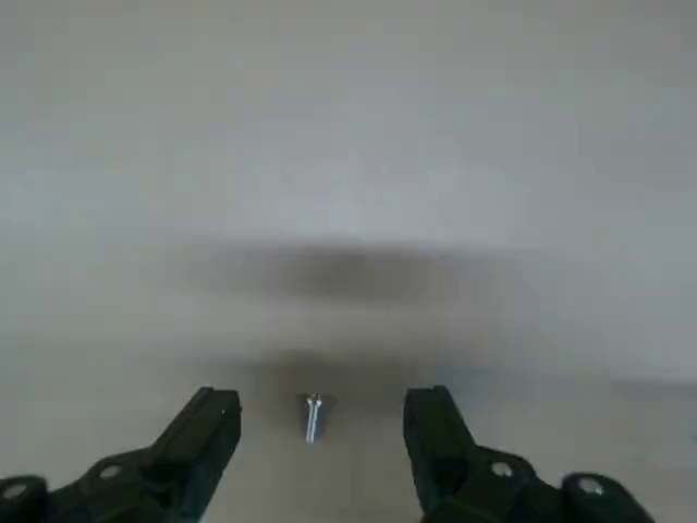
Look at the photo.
does the screw at pixel x=313, y=417 exceed 0.2 metres in distance from the camera
(yes/no) -> yes
Give me the range from the camera to the point at x=476, y=332. Use a full sentence. -> The distance from the camera to the point at x=476, y=332 is 0.248 metres.
How far is the point at x=24, y=448 from me, looking through this camera? Use a full sentence. -> The z-distance from the camera to the point at x=24, y=448 is 0.257 metres.
Depth estimate for the point at x=341, y=458, please. Use a full sentence. -> From the viewpoint of this photo, the point at x=341, y=458 is 0.254 metres away.
